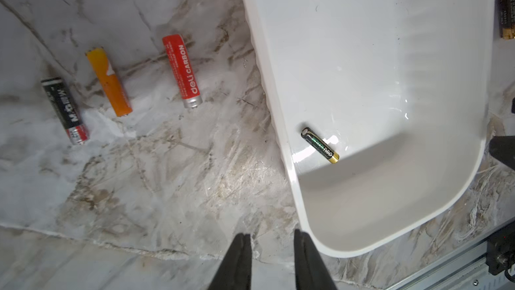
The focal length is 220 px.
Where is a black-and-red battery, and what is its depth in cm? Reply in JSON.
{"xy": [54, 87], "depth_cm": 14.2}
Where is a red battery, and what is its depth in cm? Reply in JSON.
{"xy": [173, 41], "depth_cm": 15.0}
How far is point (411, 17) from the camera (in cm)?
19.8
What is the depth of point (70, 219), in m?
0.17
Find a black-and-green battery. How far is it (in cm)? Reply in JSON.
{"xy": [309, 136], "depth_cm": 19.9}
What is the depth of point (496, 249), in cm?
32.9
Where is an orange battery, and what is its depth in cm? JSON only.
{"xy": [111, 86], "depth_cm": 15.0}
